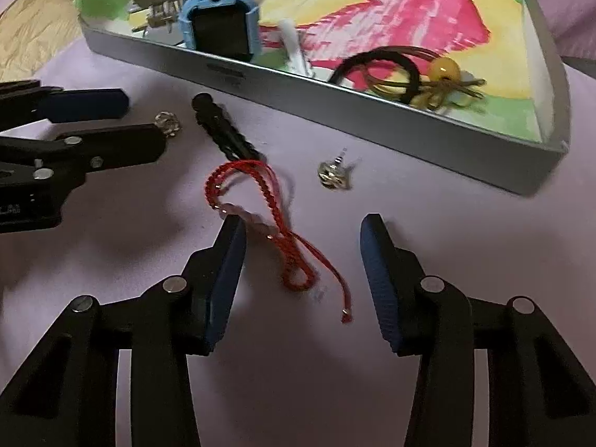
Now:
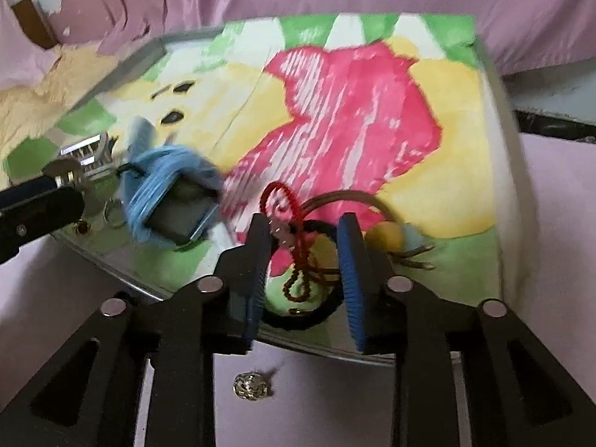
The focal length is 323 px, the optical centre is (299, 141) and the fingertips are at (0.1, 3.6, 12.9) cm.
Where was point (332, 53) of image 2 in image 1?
out of view
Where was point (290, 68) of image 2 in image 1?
out of view
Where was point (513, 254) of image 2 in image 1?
[547, 118]
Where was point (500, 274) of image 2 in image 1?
[536, 123]
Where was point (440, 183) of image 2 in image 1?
[487, 63]
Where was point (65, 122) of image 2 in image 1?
out of view
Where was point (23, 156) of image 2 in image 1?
[97, 0]
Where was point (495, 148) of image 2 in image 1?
[532, 53]
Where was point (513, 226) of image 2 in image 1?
[547, 102]
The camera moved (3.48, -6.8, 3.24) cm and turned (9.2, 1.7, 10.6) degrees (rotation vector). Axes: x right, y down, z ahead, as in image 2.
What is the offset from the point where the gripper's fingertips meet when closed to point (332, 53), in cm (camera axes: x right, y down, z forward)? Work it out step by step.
Same point in image 1: out of view, so can't triangulate
Estimated depth ≈ 26.9 cm
Right of the camera ≈ 2.8 cm
Down from the camera ≈ -7.6 cm
From the fingertips = (right, down, depth) - fingertips = (2.8, -7.6, 26.9) - (0.1, 3.6, 12.9) = (2.7, -11.2, 14.0) cm
Would the fingertips close on that exact spot? no
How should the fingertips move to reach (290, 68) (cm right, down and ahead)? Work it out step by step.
Same point in image 1: out of view, so can't triangulate
Estimated depth ≈ 27.4 cm
Right of the camera = (x - centre x) · depth / focal length = (290 - 299) · 27.4 / 323 = -0.8 cm
Down from the camera = (y - centre y) · depth / focal length = (68 - 141) · 27.4 / 323 = -6.2 cm
From the fingertips = (right, down, depth) - fingertips = (-0.8, -6.2, 27.4) - (0.1, 3.6, 12.9) = (-0.9, -9.8, 14.5) cm
Would the fingertips close on that exact spot? no
